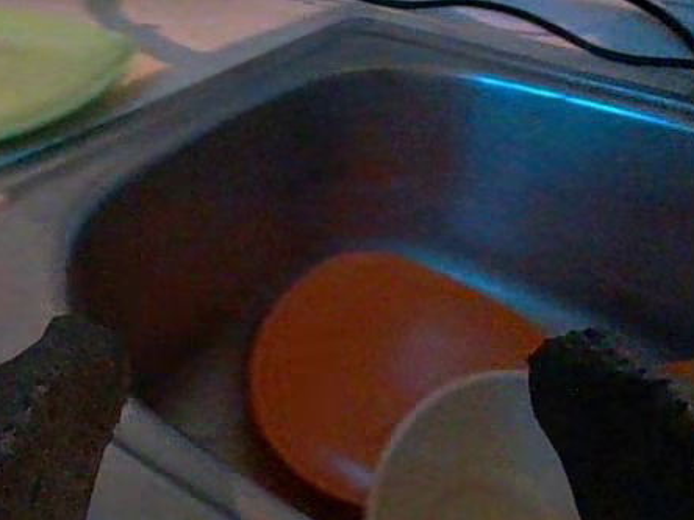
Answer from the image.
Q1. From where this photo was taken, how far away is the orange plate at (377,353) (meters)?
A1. 0.409 meters

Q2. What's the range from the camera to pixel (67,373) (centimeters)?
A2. 7.7 centimeters

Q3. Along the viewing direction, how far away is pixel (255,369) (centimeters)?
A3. 38.6 centimeters

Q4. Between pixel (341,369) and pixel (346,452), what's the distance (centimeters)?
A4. 6.0 centimeters

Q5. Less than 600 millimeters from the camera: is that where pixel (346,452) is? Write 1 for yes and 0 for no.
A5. 1

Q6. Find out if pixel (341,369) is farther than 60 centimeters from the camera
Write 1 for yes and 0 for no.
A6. 0

